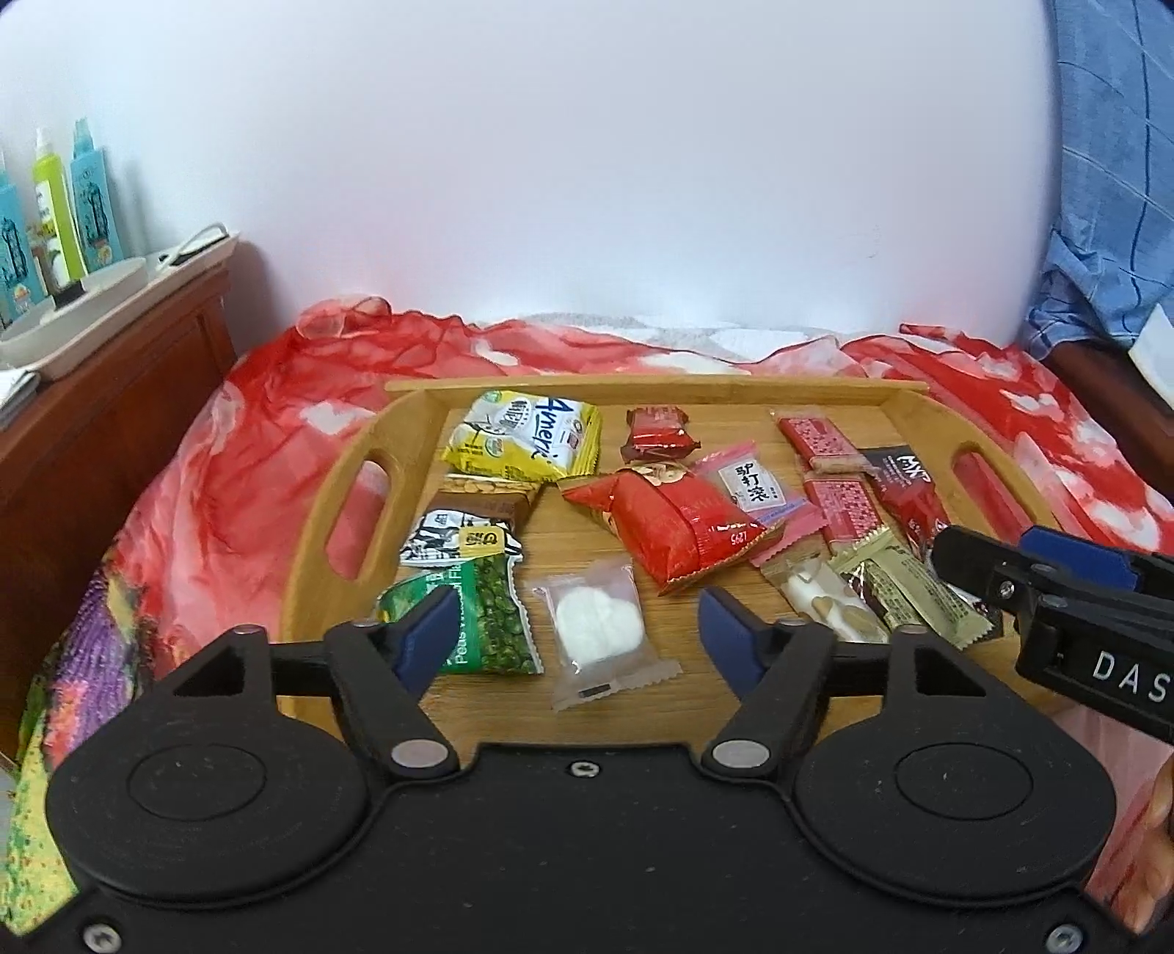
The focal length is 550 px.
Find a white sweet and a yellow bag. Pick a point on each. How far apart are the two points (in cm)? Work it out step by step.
White sweet: pixel (599, 628), depth ≈ 19.4 cm
Yellow bag: pixel (525, 441), depth ≈ 28.7 cm
Difference in the image plane ≈ 8.0 cm
Depth difference = 28.7 - 19.4 = 9.3 cm
Total distance = sqrt(difference in the image plane^2 + depth difference^2) = sqrt(8.0^2 + 9.3^2) = 12.3 cm
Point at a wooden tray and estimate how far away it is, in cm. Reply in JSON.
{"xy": [316, 529], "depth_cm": 21.6}
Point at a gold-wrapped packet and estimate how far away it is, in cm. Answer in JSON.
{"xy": [914, 599], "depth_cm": 19.3}
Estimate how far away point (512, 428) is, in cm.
29.9
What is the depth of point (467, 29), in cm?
38.6
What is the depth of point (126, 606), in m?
0.233
